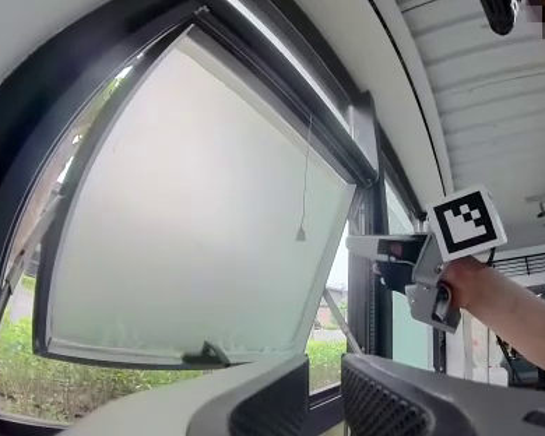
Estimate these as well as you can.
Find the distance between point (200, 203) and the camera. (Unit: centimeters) Its depth is about 54.1 cm.
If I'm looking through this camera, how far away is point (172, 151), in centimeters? Looks like 49.5 cm.
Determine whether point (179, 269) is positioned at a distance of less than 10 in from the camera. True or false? false
